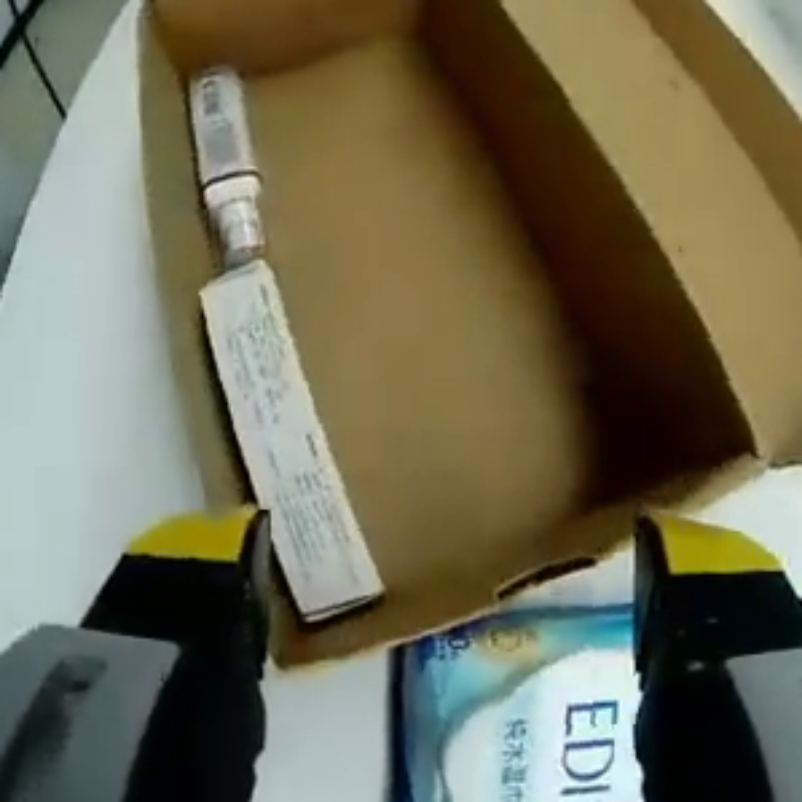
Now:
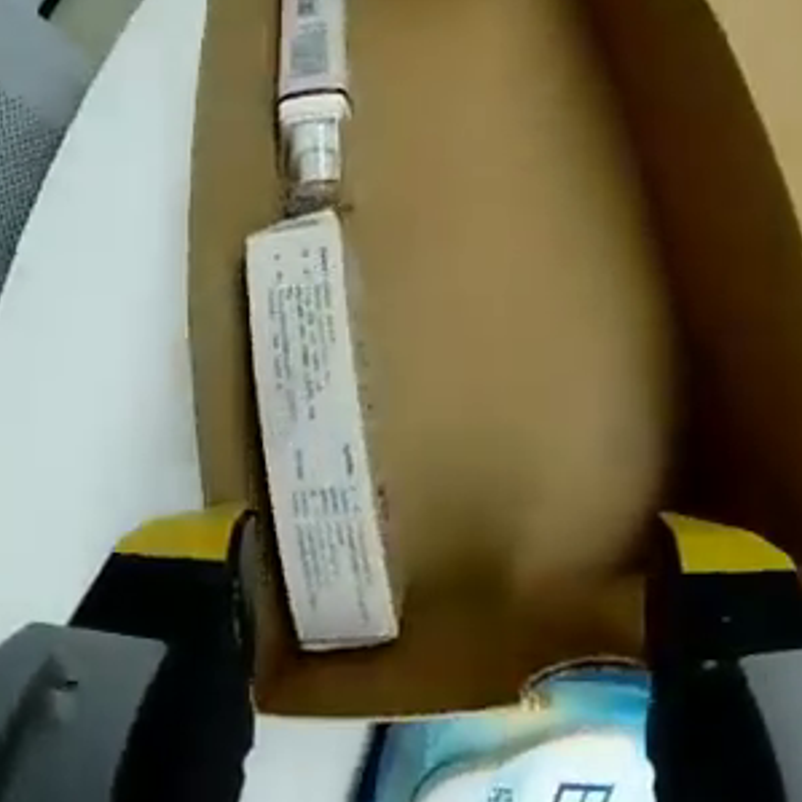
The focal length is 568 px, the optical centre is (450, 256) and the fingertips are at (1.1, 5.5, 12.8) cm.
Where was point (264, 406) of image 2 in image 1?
[237, 421]
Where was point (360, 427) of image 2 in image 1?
[316, 420]
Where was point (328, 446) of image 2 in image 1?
[293, 441]
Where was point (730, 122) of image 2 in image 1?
[571, 142]
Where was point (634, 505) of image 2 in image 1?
[563, 457]
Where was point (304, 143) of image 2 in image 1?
[229, 219]
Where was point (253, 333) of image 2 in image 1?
[217, 364]
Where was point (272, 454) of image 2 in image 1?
[250, 458]
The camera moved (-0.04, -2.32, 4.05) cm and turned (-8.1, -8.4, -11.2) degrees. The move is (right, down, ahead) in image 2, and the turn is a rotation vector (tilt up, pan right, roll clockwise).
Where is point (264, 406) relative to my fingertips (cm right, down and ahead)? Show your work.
In image 1: (237, 421)
Lens distortion: significant, but it mostly cancels in the depth
Without the rotation = (237, 421) rotated by (8.1, 8.4, 11.2) degrees = (313, 299)
Parallax in y = 299 - 406 = -107 px
Pixels from centre = 299 - 256 = 43 px
Depth = (focal length · move down - pixels from centre · move ahead) / parallax = (568 · (-2.32) - 43 · 4.05) / (-107) = (-1317.76 - 174.15) / (-107) = -1491.91 / (-107) = 13.9 cm
Right of the camera ≈ -4.8 cm
Down from the camera ≈ 3.9 cm
Offset = (right, down, depth) - fingertips = (-4.8, 3.9, 13.9) - (1.1, 5.5, 12.8) = (-5.9, -1.6, 1.1) cm
Between the fingers? no
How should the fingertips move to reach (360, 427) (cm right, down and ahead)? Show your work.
In image 1: (316, 420)
Lens distortion: small
Without the rotation = (316, 420) rotated by (8.1, 8.4, 11.2) degrees = (384, 314)
Parallax in y = 314 - 427 = -113 px
Pixels from centre = 314 - 256 = 58 px
Depth = (focal length · move down - pixels from centre · move ahead) / parallax = (568 · (-2.32) - 58 · 4.05) / (-113) = (-1317.76 - 234.9) / (-113) = -1552.66 / (-113) = 13.7 cm
Right of the camera ≈ -2.3 cm
Down from the camera ≈ 4.3 cm
Offset = (right, down, depth) - fingertips = (-2.3, 4.3, 13.7) - (1.1, 5.5, 12.8) = (-3.4, -1.2, 0.9) cm
Between the fingers? maybe
